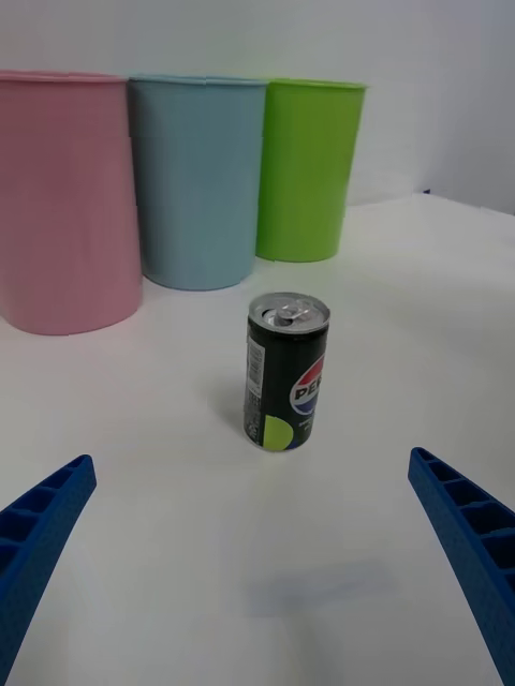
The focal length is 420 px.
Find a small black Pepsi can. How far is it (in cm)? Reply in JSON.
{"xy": [285, 373], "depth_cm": 26.5}
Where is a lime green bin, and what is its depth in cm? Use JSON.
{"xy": [308, 165], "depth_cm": 53.2}
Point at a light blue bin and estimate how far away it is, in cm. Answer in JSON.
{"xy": [200, 179], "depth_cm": 44.5}
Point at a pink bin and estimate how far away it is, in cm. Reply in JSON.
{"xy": [61, 199], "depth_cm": 35.8}
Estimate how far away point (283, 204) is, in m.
0.559
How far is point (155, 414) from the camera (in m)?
0.334
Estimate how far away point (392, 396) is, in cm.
36.1
